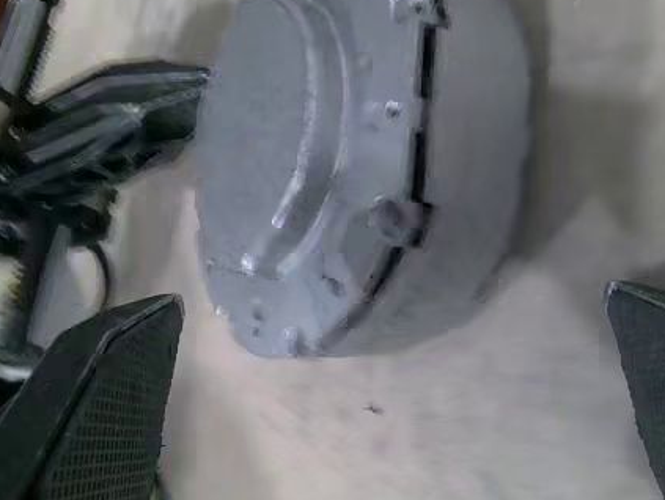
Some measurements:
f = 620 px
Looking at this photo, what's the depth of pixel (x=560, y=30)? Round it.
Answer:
Approx. 0.11 m.
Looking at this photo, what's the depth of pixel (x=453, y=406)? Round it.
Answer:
Approx. 0.13 m.
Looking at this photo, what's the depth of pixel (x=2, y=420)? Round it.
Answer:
Approx. 0.06 m.
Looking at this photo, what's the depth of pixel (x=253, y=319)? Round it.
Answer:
Approx. 0.12 m.
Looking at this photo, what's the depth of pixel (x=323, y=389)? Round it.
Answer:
Approx. 0.17 m.
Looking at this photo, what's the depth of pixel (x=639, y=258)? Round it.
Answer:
Approx. 0.10 m.
